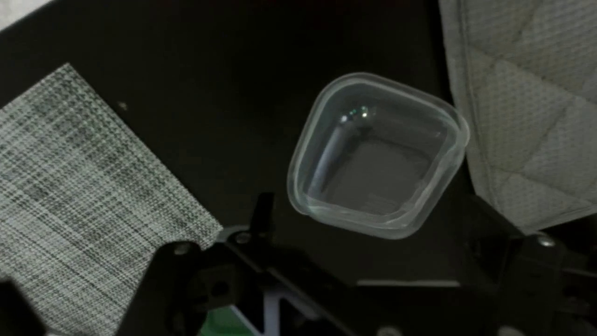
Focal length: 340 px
The camera sees the small lunchbox at (378, 163) at a depth of 20.7 centimetres.
The distance from the camera to the surface at (145, 292) comes out to 8.9 centimetres.
The distance from the camera to the surface at (551, 63) comes out to 17.7 centimetres.
When the surface at (386, 75) and the surface at (575, 298) are compared by distance to the camera, the closer is the surface at (575, 298).
For the surface at (7, 192) versus the surface at (535, 229), closer to the camera is the surface at (7, 192).
From the lens, the surface at (456, 83) is about 18.0 centimetres away.
